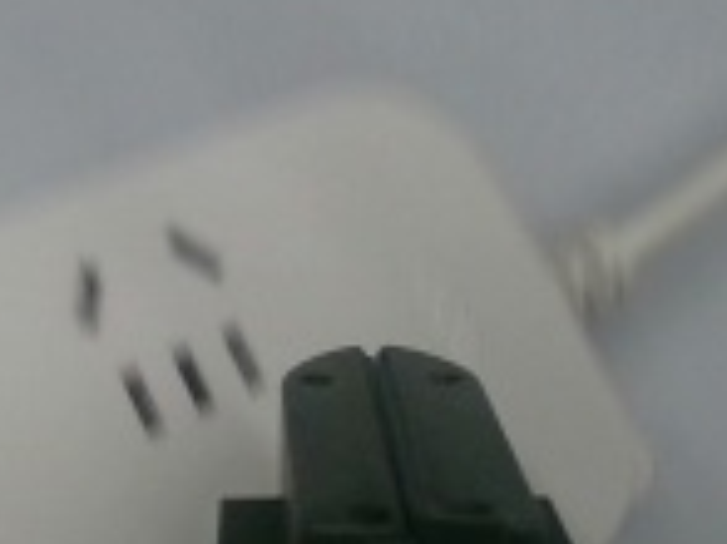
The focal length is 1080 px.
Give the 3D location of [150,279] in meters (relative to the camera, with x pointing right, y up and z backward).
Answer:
(-0.025, -0.001, -0.124)

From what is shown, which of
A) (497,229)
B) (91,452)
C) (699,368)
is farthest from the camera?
(699,368)

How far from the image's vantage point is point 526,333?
0.130 metres

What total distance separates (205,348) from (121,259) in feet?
0.048

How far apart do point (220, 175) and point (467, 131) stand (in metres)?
0.059

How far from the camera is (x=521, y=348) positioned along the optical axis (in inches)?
5.09

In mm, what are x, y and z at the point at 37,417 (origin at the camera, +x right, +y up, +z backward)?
(-36, -16, -114)

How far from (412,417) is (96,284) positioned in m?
0.049

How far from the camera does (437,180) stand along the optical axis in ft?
0.448

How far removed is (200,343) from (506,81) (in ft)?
0.277

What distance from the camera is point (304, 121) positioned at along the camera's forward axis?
136 millimetres

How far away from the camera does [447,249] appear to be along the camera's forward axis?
133mm

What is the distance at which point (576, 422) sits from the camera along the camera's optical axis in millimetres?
127

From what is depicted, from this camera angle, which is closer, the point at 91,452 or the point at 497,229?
the point at 91,452

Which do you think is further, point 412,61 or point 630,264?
point 412,61

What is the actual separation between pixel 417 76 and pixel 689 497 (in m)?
0.078

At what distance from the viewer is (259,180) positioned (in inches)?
5.18

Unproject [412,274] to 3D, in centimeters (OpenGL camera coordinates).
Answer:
(0.6, -0.1, -13.0)

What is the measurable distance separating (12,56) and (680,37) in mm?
112

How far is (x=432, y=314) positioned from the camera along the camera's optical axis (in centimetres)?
12.9

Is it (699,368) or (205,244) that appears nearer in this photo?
(205,244)

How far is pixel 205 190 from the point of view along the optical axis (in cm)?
13.0

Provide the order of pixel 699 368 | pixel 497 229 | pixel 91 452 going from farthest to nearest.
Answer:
pixel 699 368 → pixel 497 229 → pixel 91 452
